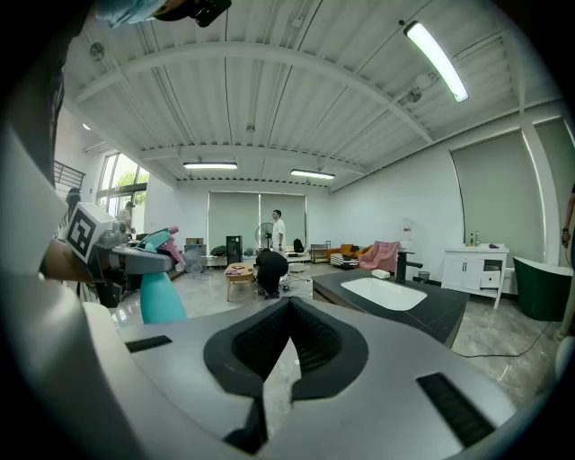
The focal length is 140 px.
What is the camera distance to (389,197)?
292.7 centimetres

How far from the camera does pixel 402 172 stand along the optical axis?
8.205 feet

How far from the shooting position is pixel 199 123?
1.695m

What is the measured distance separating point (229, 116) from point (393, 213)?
395.1cm

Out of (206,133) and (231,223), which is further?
(231,223)

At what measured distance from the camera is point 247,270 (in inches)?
89.67

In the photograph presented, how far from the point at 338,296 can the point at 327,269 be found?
3.466m

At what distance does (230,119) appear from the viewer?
1762 mm

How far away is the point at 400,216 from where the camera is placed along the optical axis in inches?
104.78

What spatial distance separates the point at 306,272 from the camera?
12.201ft

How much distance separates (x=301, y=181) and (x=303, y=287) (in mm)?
3619

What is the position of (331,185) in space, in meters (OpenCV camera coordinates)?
(1.670, -1.779, 5.073)

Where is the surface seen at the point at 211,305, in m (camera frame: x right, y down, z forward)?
(-1.251, 1.195, 1.843)

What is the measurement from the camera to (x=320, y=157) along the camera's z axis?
118.39 inches

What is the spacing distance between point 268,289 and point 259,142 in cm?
286.2

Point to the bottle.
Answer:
[163,298]

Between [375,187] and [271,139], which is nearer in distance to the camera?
[271,139]

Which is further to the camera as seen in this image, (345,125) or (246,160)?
(246,160)
